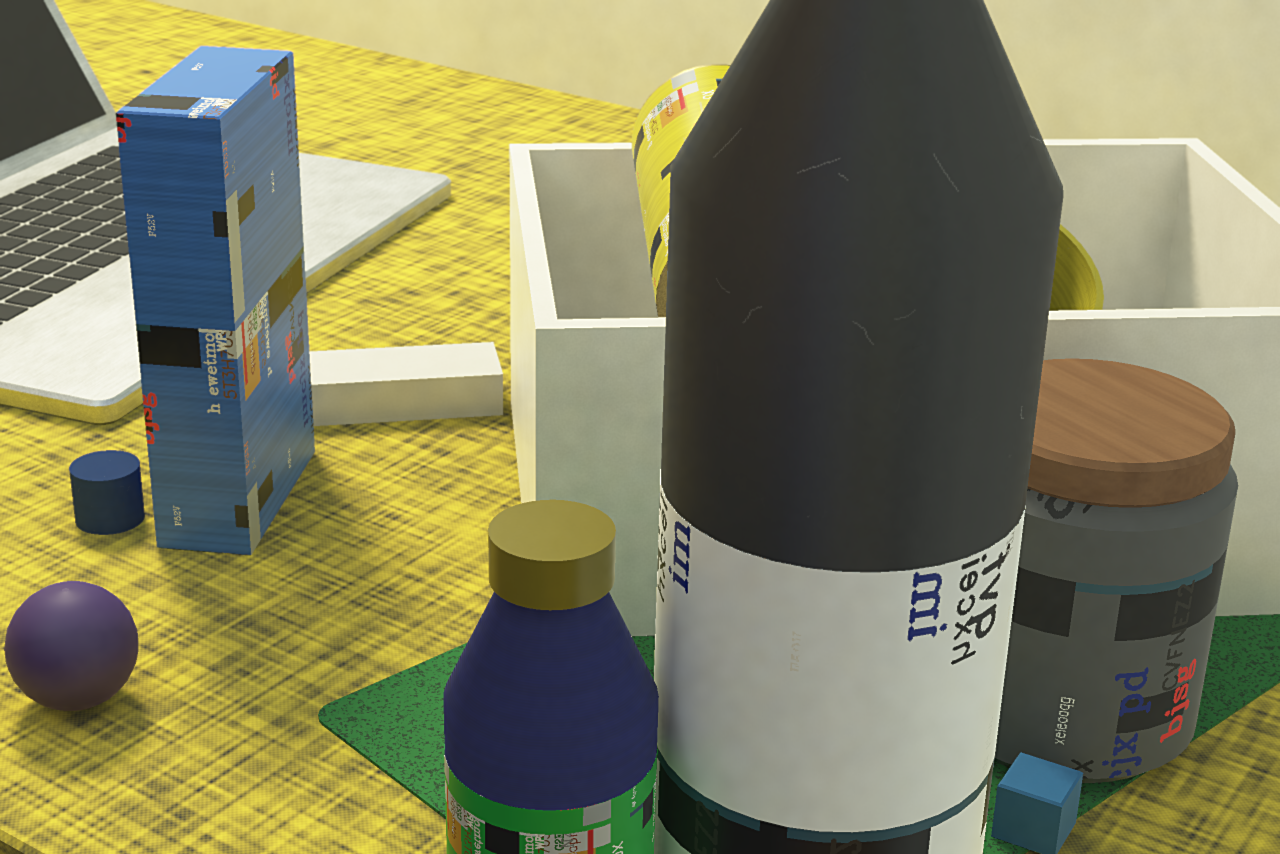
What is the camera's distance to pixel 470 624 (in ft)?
2.322

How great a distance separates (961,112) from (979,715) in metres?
0.150

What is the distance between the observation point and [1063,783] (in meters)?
0.592

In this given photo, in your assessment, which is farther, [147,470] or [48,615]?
[147,470]

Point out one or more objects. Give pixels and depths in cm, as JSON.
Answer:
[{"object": "jar", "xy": [1116, 569], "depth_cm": 58.6}, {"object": "bottle", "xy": [551, 699], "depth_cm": 45.5}]

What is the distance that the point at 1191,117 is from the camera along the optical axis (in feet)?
3.556

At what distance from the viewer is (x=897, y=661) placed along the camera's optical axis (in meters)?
0.446

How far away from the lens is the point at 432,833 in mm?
598

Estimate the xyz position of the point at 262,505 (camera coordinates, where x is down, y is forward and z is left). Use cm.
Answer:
(3.0, 75.7, 14.6)

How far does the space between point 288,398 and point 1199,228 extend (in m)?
0.390

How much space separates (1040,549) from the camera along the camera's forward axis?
591 millimetres

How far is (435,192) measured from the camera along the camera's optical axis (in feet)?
3.625

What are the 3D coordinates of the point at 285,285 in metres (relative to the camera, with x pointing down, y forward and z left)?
(-0.055, 0.766, 0.139)

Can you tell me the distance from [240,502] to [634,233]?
21.1 cm

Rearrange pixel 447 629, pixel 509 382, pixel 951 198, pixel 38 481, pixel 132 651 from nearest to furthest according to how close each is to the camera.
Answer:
1. pixel 951 198
2. pixel 132 651
3. pixel 447 629
4. pixel 38 481
5. pixel 509 382

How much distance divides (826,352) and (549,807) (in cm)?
13.1

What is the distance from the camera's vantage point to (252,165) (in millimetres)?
713

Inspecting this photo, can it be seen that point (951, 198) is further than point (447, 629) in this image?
No
